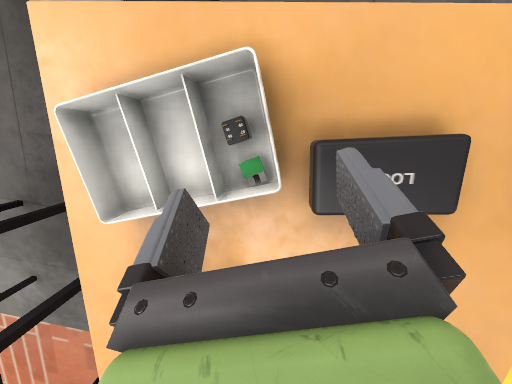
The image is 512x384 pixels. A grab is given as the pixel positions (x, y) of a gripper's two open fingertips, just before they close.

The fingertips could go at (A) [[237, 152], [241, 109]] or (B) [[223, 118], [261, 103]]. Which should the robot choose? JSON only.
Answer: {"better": "A", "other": "blocked"}

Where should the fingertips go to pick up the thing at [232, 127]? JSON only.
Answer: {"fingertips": [[220, 137], [258, 125]]}

